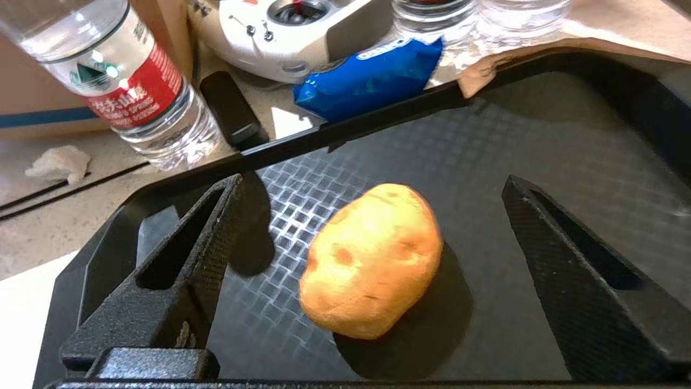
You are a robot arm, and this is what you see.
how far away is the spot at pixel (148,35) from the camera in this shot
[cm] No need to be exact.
23 cm
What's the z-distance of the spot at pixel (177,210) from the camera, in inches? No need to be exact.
10 in
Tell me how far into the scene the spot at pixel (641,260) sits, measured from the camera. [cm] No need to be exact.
19 cm
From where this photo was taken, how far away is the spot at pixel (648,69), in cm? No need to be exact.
22 cm
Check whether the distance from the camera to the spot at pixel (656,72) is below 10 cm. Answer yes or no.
no
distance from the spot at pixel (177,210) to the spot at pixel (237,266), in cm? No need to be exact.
7 cm
